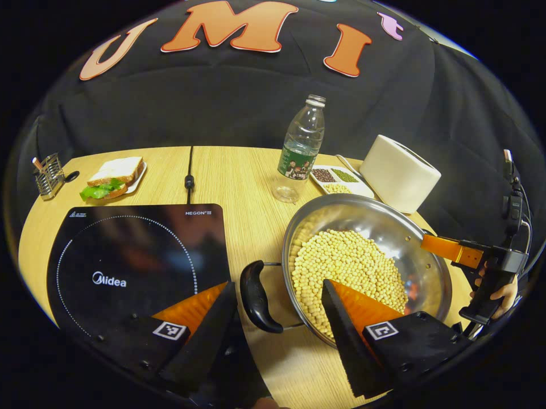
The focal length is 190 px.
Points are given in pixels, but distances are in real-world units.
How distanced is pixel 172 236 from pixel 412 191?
1.593 feet

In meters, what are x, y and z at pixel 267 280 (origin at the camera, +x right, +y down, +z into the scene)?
(-0.008, 0.112, 0.218)

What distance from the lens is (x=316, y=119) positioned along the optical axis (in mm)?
264

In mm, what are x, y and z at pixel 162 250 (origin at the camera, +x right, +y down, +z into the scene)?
(-127, 59, 175)

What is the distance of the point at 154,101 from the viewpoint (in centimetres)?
33.9

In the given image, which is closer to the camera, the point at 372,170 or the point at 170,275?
the point at 170,275

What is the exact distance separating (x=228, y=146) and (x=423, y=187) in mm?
557

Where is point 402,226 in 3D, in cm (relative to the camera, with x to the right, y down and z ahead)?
(22.9, 4.4, 26.1)

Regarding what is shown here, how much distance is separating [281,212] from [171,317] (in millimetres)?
282

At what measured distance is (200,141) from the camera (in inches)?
18.90

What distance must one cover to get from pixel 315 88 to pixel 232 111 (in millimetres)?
248

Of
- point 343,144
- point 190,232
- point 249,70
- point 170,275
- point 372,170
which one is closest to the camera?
point 170,275

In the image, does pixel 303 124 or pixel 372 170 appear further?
pixel 372 170

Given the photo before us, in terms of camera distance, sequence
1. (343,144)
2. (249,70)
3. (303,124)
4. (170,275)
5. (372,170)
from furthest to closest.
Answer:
(343,144) > (372,170) > (249,70) > (303,124) > (170,275)

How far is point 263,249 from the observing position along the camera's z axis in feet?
0.861

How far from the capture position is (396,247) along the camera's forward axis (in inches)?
10.48

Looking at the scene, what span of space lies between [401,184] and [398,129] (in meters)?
0.441

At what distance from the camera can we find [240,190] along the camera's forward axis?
36.3 cm

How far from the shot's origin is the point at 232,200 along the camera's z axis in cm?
33.3

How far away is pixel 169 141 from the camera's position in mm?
447

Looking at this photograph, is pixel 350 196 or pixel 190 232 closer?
pixel 190 232

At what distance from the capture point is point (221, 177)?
38.4cm

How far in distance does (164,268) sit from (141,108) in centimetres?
48.6
